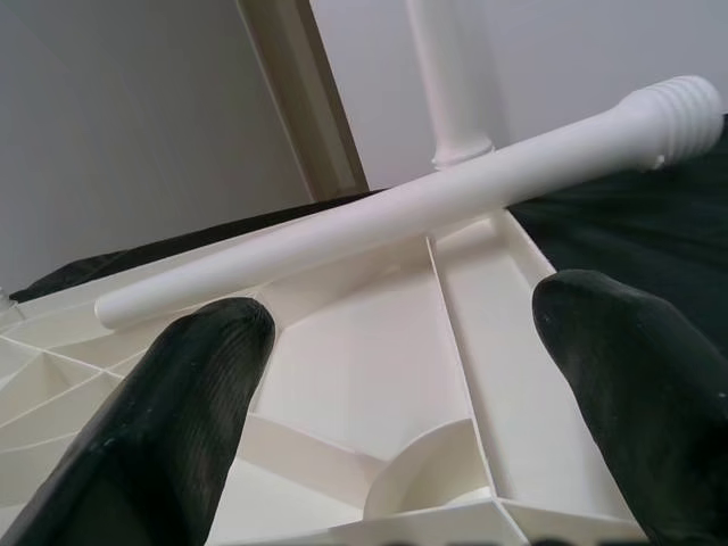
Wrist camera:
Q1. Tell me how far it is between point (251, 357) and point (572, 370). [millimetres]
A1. 62mm

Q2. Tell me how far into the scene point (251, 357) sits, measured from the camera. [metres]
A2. 0.089m

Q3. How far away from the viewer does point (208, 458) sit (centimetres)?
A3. 6.8cm

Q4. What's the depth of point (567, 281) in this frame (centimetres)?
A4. 9.0cm

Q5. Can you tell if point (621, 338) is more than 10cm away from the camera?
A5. no

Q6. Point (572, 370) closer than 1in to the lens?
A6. no

